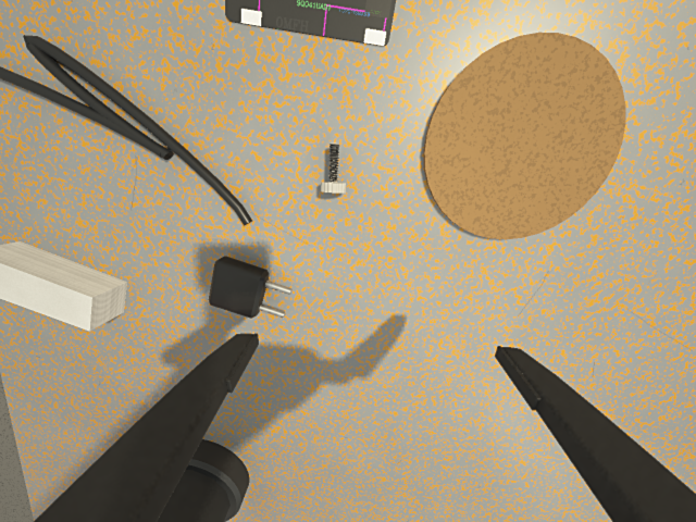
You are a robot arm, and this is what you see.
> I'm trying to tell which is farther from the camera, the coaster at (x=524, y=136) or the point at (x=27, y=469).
the point at (x=27, y=469)
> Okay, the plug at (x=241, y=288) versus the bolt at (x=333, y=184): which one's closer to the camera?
the bolt
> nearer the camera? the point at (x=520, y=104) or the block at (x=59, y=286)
the point at (x=520, y=104)
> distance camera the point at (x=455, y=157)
0.143 m
